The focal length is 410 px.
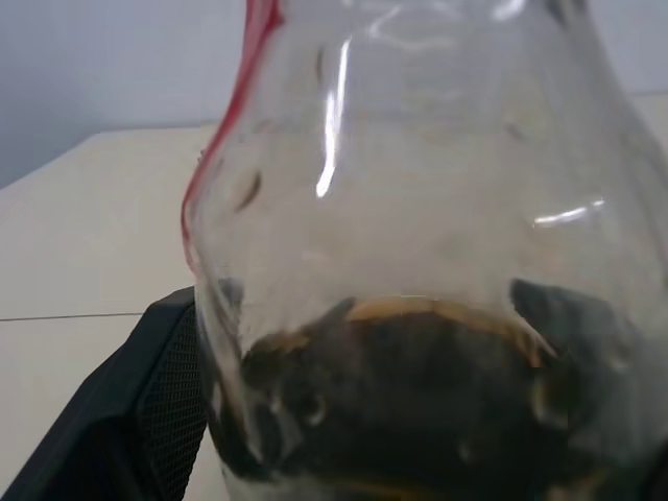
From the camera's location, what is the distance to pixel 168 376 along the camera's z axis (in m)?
0.066

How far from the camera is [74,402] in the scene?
6.0cm

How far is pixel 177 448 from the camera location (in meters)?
0.068

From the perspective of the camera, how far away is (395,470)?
0.195 ft

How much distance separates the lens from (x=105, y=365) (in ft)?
0.212

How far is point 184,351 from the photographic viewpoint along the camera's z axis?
0.234ft

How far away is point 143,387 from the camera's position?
2.37 inches

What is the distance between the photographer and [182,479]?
0.070 meters
